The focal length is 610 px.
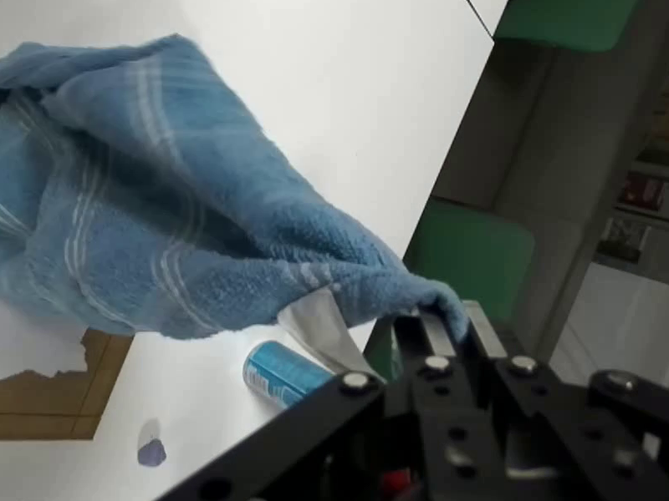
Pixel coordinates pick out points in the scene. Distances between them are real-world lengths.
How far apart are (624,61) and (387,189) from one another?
159.9 centimetres

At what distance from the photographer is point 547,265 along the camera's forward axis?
207.8 centimetres

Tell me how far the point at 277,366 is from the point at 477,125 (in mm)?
1467

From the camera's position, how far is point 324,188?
73.7 centimetres

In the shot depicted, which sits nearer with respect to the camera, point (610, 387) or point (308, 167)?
point (610, 387)

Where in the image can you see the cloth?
(144, 194)

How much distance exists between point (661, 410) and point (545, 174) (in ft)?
7.04

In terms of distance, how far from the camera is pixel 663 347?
85.40 inches

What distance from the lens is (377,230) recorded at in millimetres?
843

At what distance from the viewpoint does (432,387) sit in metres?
0.12

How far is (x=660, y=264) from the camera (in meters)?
2.46

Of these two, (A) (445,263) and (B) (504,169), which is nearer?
(A) (445,263)

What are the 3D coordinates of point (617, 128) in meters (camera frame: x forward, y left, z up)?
(2.027, -0.938, 0.405)

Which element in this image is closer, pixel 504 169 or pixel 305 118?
pixel 305 118

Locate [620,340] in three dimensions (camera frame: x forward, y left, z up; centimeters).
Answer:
(226.9, -107.2, -33.8)

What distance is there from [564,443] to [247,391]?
2.231 feet

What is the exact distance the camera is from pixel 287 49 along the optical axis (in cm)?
63.5

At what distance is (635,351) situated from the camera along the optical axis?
7.269ft
